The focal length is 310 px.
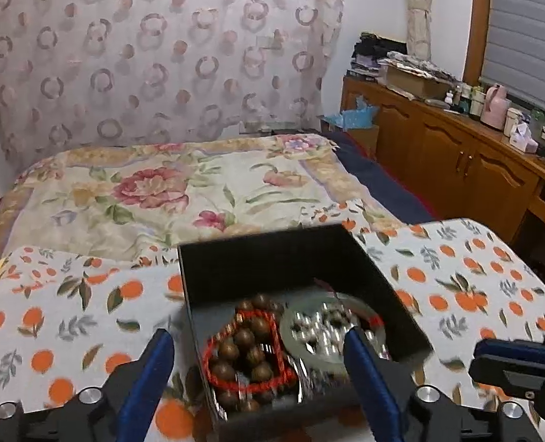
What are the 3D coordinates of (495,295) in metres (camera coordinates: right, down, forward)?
(0.245, 0.074, 0.272)

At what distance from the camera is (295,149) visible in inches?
51.25

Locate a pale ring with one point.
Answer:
(324,329)

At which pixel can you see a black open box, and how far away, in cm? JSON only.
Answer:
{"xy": [387, 293], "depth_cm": 19.4}

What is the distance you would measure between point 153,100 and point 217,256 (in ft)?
6.05

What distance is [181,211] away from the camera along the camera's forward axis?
858 mm

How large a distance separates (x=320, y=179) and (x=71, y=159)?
960 millimetres

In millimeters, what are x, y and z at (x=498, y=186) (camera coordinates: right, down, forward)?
(1003, -179, 1122)

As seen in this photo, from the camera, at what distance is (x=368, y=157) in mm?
1287

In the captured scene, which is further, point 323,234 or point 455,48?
point 455,48

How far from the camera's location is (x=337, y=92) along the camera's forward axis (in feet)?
7.03

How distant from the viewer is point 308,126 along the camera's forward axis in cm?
215.8

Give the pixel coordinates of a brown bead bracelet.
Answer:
(247, 355)

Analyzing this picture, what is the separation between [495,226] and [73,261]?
154.7 cm

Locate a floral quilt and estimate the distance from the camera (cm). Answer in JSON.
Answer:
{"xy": [179, 192], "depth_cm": 95.4}

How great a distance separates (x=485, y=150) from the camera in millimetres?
1168

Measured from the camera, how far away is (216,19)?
159.8 centimetres

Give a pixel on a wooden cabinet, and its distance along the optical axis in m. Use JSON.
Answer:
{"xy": [464, 151], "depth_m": 1.281}

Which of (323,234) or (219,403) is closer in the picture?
(219,403)

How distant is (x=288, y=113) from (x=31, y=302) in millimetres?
2037

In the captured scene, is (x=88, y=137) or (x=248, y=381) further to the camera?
(x=88, y=137)

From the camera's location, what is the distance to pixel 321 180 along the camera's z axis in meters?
1.08

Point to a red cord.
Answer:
(276, 340)
